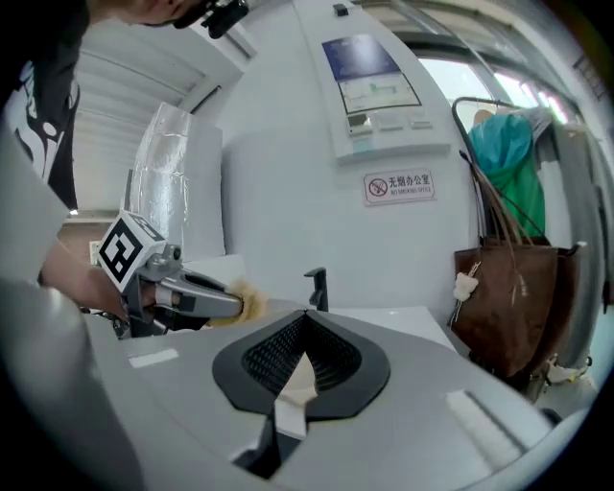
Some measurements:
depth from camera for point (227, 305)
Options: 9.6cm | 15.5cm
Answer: 15.5cm
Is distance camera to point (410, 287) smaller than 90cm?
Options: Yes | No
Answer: Yes
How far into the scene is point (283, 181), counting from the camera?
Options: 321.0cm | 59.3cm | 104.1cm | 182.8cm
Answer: 59.3cm
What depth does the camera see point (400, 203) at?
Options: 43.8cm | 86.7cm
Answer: 43.8cm
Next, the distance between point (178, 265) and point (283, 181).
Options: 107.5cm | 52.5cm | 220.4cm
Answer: 52.5cm
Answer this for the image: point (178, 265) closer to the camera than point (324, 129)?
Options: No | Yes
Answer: Yes
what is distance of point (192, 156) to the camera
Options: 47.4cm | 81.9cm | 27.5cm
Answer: 47.4cm
